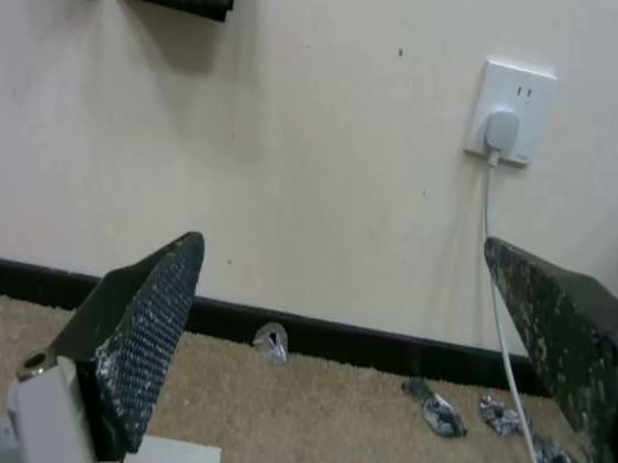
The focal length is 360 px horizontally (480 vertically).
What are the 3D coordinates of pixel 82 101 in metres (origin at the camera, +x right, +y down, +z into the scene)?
(-0.314, -0.136, 0.501)

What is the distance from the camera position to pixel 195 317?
0.604 metres

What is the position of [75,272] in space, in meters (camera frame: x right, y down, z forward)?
(-0.390, 0.051, 0.608)

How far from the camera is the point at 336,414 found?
54.1cm

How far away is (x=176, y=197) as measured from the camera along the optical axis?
21.36 inches

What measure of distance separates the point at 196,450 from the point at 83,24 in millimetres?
443

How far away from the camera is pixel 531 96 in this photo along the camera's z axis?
1.449 ft

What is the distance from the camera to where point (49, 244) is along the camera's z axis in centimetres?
59.2

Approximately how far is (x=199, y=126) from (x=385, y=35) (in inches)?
10.40

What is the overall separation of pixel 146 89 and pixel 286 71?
192 mm

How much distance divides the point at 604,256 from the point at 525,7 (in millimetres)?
307

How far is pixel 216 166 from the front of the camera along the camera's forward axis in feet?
1.701

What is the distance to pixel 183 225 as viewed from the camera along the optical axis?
558 millimetres

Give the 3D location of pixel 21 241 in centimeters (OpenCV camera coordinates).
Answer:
(-46.8, 1.2, 59.3)

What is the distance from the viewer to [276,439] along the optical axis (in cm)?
50.2

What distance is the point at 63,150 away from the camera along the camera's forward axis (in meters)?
0.530

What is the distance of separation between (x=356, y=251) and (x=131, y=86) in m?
0.361

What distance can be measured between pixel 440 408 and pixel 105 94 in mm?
607
